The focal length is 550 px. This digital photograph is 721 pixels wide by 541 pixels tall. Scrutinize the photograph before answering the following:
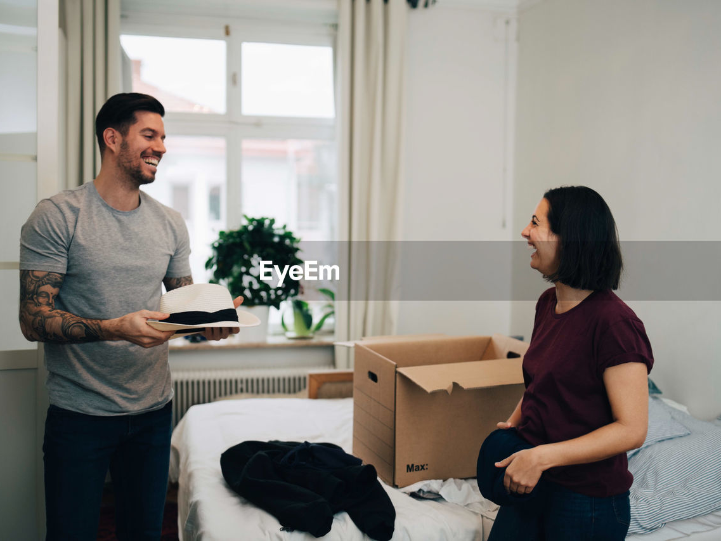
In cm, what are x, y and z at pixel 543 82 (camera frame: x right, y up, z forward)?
(106, 109, 317)

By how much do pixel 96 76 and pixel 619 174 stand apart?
8.79 feet

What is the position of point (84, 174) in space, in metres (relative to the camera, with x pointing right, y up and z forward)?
(-1.46, 0.51, 2.91)

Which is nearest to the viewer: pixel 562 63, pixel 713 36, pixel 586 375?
pixel 586 375

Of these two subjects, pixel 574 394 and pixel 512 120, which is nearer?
pixel 574 394

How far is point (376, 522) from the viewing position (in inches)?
57.9

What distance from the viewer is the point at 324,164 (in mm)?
3493

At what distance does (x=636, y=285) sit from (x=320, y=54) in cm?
227

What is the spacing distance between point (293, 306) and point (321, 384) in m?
0.71

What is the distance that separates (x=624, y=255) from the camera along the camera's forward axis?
8.31ft

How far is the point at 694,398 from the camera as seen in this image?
86.2 inches

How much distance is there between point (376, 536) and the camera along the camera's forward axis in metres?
1.47

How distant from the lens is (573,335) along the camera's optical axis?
117cm

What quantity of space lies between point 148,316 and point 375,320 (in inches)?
80.4

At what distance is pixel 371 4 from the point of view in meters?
3.14

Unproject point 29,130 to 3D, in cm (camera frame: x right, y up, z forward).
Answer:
(-102, 43, 170)

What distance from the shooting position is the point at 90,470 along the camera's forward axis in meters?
1.41

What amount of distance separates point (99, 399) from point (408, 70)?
8.66 feet

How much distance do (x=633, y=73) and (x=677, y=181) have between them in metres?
0.57

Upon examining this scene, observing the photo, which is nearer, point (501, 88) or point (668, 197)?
point (668, 197)

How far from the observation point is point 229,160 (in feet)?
11.0

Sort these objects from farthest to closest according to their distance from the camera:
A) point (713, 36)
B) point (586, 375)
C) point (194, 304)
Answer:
point (713, 36)
point (194, 304)
point (586, 375)

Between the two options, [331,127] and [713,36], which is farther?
[331,127]
